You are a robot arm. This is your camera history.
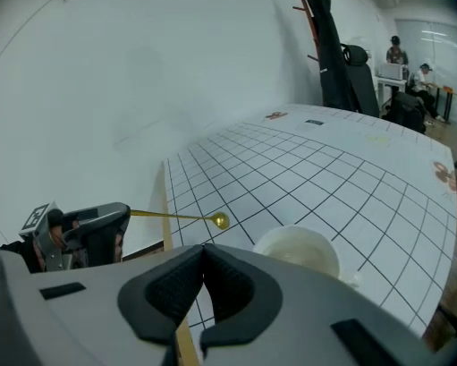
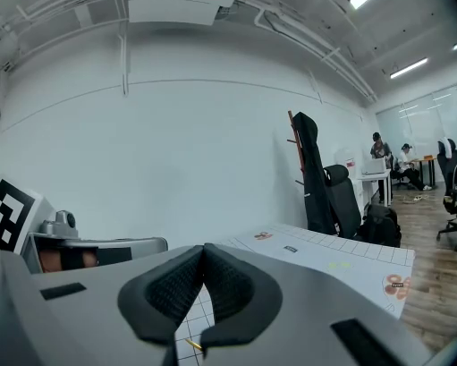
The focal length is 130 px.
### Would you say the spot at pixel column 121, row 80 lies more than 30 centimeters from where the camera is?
yep

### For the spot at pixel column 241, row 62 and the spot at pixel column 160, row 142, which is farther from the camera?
the spot at pixel column 241, row 62

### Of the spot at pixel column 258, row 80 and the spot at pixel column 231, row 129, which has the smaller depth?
the spot at pixel column 231, row 129

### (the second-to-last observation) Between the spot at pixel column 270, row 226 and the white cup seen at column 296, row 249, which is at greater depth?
the spot at pixel column 270, row 226

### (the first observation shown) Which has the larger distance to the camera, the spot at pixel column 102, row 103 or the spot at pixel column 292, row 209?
the spot at pixel column 102, row 103

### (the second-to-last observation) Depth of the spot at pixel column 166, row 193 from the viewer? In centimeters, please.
45.5 centimeters

